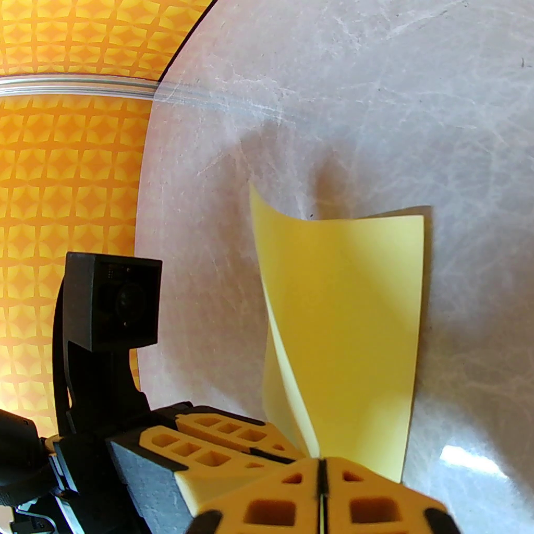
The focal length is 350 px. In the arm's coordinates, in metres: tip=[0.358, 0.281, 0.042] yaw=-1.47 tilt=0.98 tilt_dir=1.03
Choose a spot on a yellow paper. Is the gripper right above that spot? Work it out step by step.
Yellow paper: pixel (341, 282)
Where the gripper would land: (406, 426)
Offset right in the image ≈ -0.029 m
Offset up in the image ≈ 0.052 m
Image right, in the arm's axes = (cos(yaw), sin(yaw)) = (cos(-1.47), sin(-1.47)) = (0.101, -0.995)
Image up, in the arm's axes = (-sin(yaw), cos(yaw)) = (0.995, 0.101)
Move = offset right × image right + offset up × image up = -0.029 × (0.101, -0.995) + 0.052 × (0.995, 0.101) = (0.049, 0.034) m
Target = tip + move = (0.358, 0.281) + (0.049, 0.034) = (0.407, 0.315) m
Length of the move = √(0.049² + 0.034²) = 0.060 m
Lined up (within 0.02 m)? 0.060 ≥ 0.02, so no
